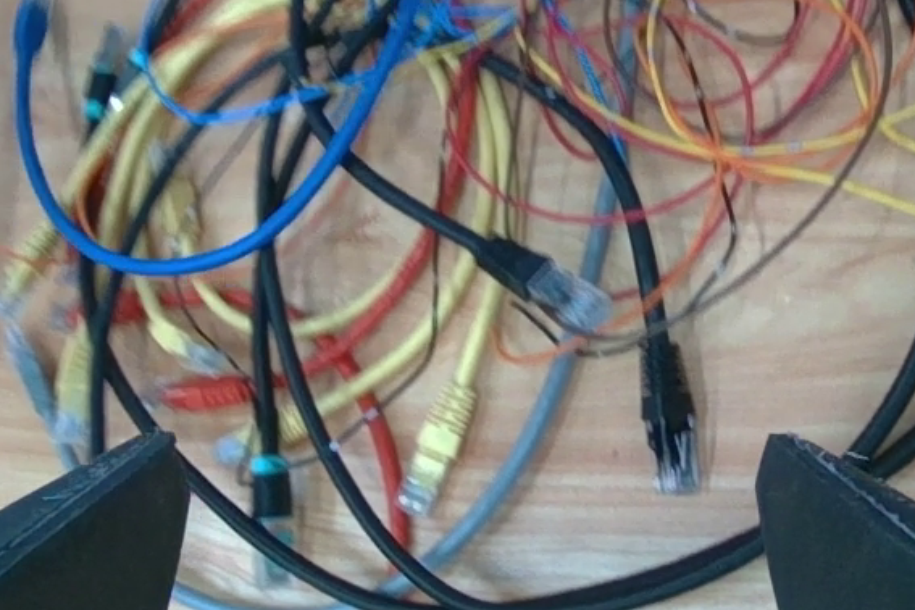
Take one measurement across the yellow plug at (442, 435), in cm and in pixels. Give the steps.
Real span ≈ 4.4 cm
Edge pixels: (414, 513), (462, 384)
Span in the image = √((462 − 414)² + (513 − 384)²) = 138 px
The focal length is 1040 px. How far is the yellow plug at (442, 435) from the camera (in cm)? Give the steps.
Distance = focal length × real span ÷ span in the image = 1040 × 4.4 ÷ 138 = 33.2 cm
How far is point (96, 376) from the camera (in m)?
0.380
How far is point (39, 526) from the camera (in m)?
0.107
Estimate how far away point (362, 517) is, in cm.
31.7
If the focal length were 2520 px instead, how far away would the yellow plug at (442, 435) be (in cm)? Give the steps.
Distance = focal length × real span ÷ span in the image = 2520 × 4.4 ÷ 138 = 80.3 cm
